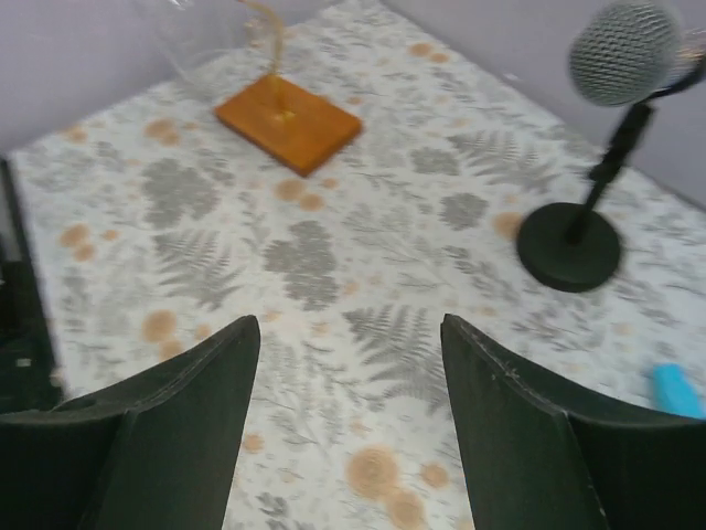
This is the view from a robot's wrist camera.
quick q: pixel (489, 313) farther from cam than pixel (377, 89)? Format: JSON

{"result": false}

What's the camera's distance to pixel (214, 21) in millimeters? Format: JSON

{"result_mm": 769}

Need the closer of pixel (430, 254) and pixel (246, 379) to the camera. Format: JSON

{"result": "pixel (246, 379)"}

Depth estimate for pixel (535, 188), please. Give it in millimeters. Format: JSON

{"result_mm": 539}

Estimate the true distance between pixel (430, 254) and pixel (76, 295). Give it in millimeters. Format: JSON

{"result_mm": 439}

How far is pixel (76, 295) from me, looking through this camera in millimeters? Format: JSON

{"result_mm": 535}

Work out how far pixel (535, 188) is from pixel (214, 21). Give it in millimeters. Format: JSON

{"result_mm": 630}

